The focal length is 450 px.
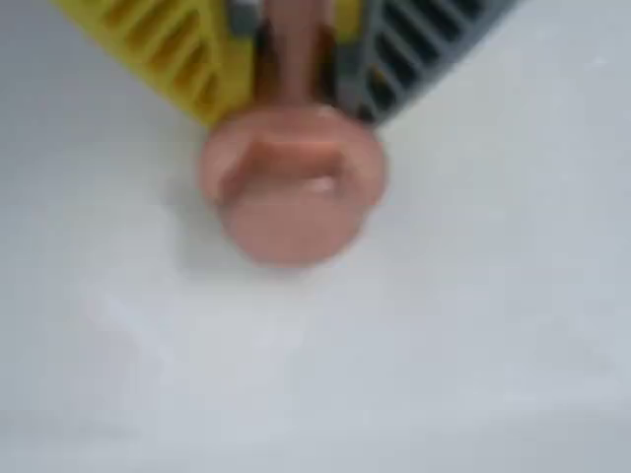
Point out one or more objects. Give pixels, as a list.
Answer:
- copper bolt (290,186)

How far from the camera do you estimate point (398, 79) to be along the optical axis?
3.16 inches

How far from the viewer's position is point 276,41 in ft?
0.286

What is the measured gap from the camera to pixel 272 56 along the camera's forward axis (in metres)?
0.087
